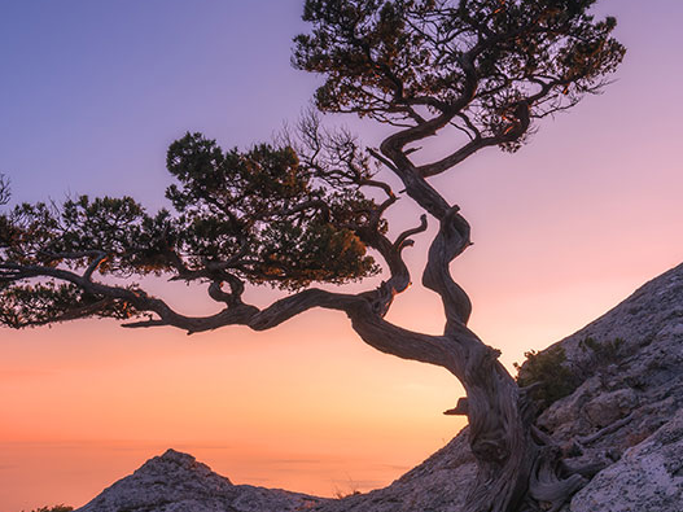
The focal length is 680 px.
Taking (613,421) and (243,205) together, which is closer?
(613,421)

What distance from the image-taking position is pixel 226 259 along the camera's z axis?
15015 millimetres

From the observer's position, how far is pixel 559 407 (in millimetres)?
14859

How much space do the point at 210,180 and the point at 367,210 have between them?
3654mm

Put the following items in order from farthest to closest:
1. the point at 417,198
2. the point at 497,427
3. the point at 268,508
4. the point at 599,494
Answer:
the point at 268,508
the point at 417,198
the point at 497,427
the point at 599,494

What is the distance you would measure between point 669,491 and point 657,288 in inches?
438

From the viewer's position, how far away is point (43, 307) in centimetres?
1542

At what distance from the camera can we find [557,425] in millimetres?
14174

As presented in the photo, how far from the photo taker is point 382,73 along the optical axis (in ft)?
49.2

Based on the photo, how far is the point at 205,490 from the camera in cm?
2263

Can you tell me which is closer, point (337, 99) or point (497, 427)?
point (497, 427)

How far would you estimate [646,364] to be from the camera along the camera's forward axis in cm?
1419

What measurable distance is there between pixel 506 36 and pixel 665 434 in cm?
855

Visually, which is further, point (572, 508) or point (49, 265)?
point (49, 265)

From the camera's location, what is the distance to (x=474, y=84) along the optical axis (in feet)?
48.1

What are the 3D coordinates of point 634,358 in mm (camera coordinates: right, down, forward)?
(6275, 2204, 15027)

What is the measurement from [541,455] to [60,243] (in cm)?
1096

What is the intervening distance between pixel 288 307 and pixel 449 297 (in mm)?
3265

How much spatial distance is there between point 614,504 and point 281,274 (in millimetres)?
8296

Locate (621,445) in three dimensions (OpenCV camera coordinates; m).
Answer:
(4.73, 3.22, 11.84)

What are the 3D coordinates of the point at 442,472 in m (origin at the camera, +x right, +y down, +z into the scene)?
(2.43, 5.27, 16.75)

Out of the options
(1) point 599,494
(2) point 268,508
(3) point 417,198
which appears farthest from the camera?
(2) point 268,508

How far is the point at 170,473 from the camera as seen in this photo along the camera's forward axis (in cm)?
2269
